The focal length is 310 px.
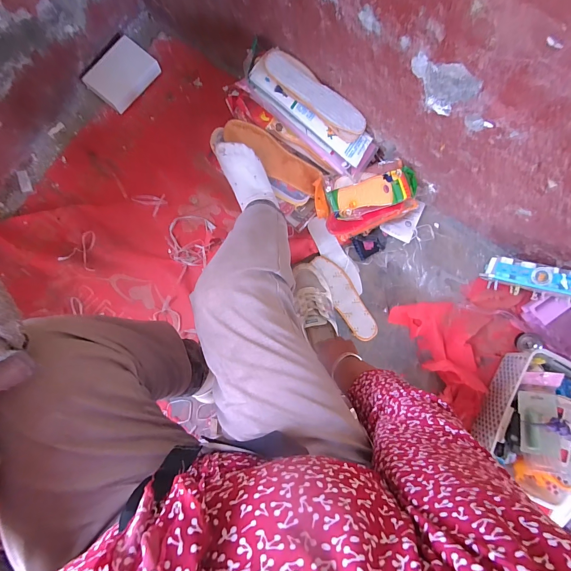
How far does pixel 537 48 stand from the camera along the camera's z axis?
399 millimetres

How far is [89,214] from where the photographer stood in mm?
740

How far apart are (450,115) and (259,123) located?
386mm

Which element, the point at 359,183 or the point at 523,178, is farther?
the point at 359,183

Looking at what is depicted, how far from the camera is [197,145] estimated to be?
2.524 feet

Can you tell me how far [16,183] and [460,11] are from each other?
92.5 centimetres

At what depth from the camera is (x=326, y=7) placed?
1.677ft

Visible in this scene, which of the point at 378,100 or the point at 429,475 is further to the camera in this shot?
the point at 378,100

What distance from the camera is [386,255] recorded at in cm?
77.4

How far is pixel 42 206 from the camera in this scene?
0.742 metres

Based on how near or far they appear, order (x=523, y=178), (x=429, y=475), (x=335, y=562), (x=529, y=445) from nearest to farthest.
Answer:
(x=335, y=562) < (x=429, y=475) < (x=523, y=178) < (x=529, y=445)

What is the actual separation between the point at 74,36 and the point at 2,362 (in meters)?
0.796

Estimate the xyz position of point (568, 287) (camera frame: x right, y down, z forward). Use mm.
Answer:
(600, 3, 662)

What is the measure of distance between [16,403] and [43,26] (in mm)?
750

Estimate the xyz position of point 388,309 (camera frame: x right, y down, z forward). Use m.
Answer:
(0.256, 0.060, 0.771)

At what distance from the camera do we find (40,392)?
28.7 centimetres

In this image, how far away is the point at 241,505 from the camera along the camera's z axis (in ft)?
0.664

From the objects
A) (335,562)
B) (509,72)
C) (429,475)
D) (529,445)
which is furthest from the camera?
(529,445)

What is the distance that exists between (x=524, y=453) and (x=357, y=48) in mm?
893

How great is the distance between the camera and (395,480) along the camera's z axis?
254 millimetres

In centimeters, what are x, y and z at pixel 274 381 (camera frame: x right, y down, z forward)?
(-1.1, 10.4, 33.6)

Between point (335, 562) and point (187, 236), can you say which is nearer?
point (335, 562)

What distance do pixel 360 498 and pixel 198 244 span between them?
25.58 inches
